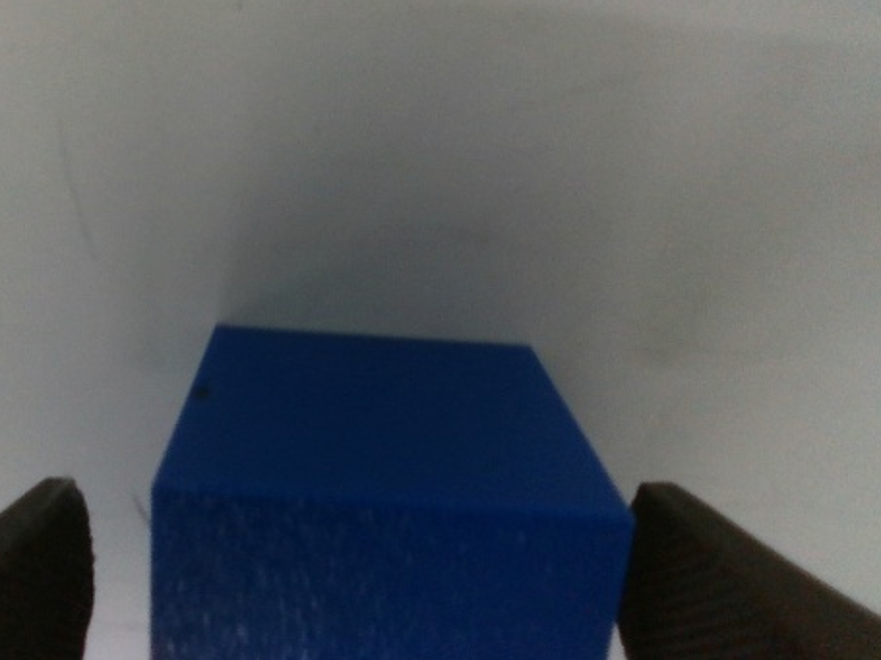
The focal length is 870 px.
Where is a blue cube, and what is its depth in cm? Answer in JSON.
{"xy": [388, 475], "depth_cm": 10.2}
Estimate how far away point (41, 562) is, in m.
0.099
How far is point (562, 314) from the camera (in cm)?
14.4
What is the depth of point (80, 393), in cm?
15.2
